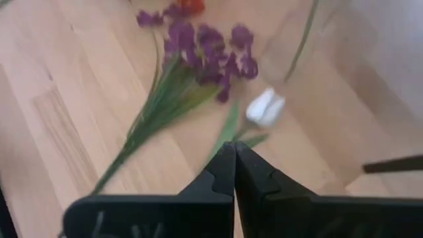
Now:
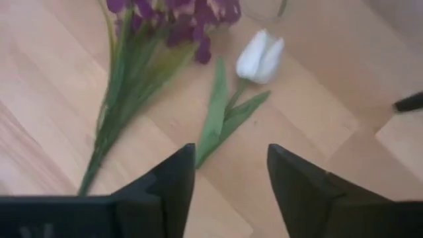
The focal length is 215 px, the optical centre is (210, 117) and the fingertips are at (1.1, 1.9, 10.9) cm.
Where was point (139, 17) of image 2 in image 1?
[183, 59]
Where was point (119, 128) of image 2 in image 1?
[146, 136]
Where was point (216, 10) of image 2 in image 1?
[240, 67]
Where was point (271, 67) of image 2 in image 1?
[272, 117]
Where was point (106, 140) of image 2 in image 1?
[133, 143]
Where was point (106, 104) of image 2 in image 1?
[141, 116]
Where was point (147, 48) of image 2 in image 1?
[184, 82]
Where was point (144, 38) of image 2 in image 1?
[183, 75]
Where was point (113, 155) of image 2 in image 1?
[134, 156]
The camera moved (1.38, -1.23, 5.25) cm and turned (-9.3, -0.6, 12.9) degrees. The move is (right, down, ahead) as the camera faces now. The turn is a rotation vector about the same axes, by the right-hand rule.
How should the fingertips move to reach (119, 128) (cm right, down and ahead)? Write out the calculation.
Match in image 1: (146, 136)
Lens distortion: small
With the camera's turn undone = (146, 136) rotated by (9.3, 0.6, -12.9) degrees = (151, 115)
Disparity in x = 151 - 119 = 32 px
Pixels from centre = 151 - 210 = -59 px
Depth = (focal length * move right - pixels from centre * move ahead) / disparity = (215 * 1.38 - (-59) * 5.25) / 32 = (296.7 - (-309.75)) / 32 = 606.45 / 32 = 19.0 cm
Right of the camera = (x - centre x) * depth / focal length = (119 - 210) * 19.0 / 215 = -8.0 cm
Down from the camera = (y - centre y) * depth / focal length = (128 - 117) * 19.0 / 215 = 1.0 cm
Offset = (right, down, depth) - fingertips = (-8.0, 1.0, 19.0) - (1.1, 1.9, 10.9) = (-9.1, -0.9, 8.1) cm
Would the fingertips close on that exact spot? no
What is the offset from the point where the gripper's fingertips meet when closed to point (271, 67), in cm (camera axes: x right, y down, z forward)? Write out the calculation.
Match in image 1: (272, 117)
Lens distortion: small
With the camera's turn undone = (272, 117) rotated by (9.3, 0.6, -12.9) degrees = (270, 68)
Disparity in x = 270 - 271 = -1 px, too small to triangulate
Depth by eye ~ 17.4 cm
Right of the camera = (x - centre x) * depth / focal length = (271 - 210) * 17.4 / 215 = 4.9 cm
Down from the camera = (y - centre y) * depth / focal length = (67 - 117) * 17.4 / 215 = -4.0 cm
Offset = (right, down, depth) - fingertips = (4.9, -4.0, 17.4) - (1.1, 1.9, 10.9) = (3.8, -5.9, 6.5) cm
Would the fingertips close on that exact spot? no
